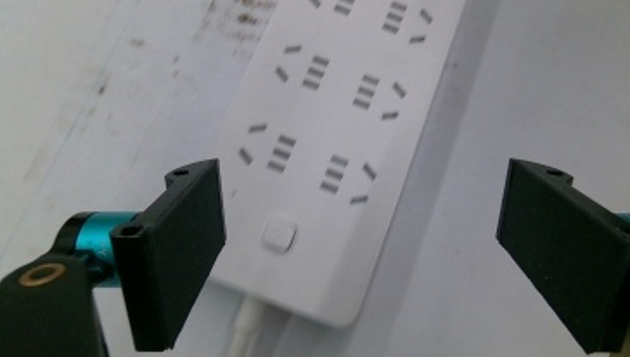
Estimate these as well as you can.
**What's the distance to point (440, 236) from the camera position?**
0.192 m.

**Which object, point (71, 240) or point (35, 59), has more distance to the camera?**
Point (35, 59).

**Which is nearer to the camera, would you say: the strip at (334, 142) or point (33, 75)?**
The strip at (334, 142).

